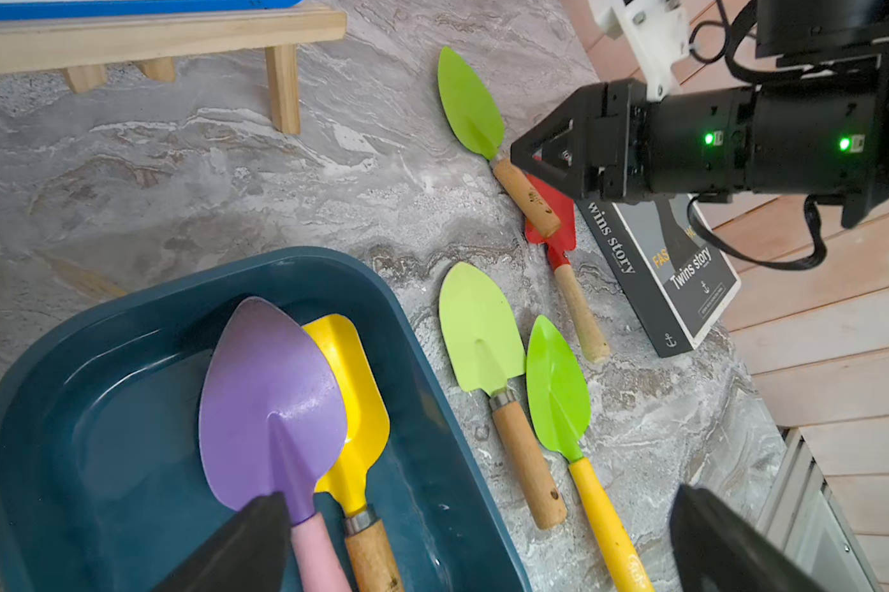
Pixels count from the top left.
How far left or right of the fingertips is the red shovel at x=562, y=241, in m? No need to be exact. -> right 0.08 metres
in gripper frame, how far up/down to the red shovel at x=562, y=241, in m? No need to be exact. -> down 0.09 metres
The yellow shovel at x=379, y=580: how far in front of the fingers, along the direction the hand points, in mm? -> 69 millimetres
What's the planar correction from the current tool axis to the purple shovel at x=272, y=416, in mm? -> left 111 millimetres and down 83 millimetres
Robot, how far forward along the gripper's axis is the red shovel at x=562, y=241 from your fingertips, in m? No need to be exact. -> 0.34 metres
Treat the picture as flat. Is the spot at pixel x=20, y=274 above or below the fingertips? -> above
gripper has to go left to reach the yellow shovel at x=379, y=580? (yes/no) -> yes
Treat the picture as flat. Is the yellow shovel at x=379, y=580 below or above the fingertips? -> below
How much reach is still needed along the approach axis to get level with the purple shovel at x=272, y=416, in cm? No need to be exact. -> 11 centimetres
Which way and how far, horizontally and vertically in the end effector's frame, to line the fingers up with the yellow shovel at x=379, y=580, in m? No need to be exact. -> left 0.05 metres and down 0.15 metres
